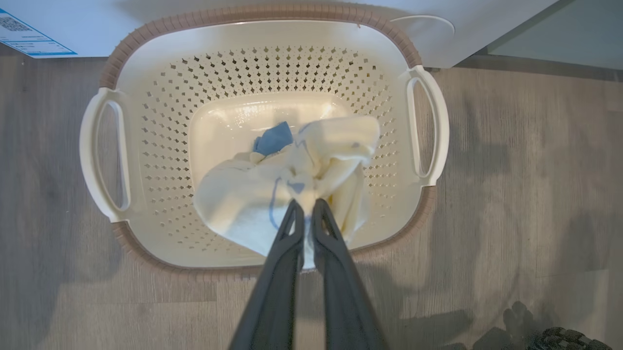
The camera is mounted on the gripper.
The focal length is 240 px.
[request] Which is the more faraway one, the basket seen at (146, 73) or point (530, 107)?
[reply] point (530, 107)
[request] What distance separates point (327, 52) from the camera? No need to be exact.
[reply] 261mm
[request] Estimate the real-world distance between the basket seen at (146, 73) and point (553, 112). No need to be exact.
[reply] 659mm
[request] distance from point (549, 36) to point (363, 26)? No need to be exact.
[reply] 229mm
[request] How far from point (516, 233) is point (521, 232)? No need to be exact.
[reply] 9mm
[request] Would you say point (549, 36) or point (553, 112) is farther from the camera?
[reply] point (553, 112)
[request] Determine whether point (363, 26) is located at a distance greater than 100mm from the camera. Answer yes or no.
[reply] yes
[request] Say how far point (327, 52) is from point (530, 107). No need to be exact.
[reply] 422mm
